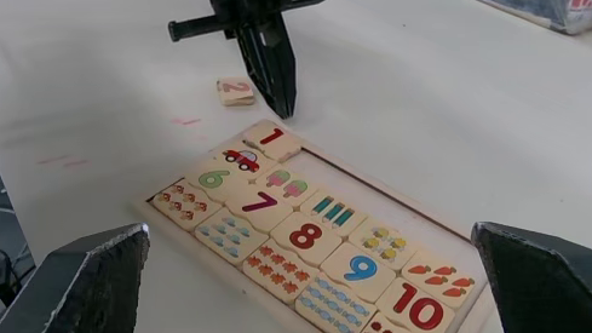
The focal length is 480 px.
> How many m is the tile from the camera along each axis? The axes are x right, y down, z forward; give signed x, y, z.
[0.032, 0.048, 0.243]
